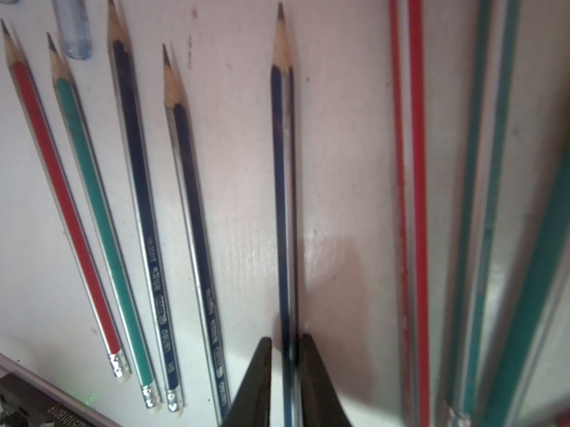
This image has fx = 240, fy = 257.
So is the red pencil @ column 64, row 207 closer to the fingertips, or the black pencil @ column 282, row 184?
the black pencil
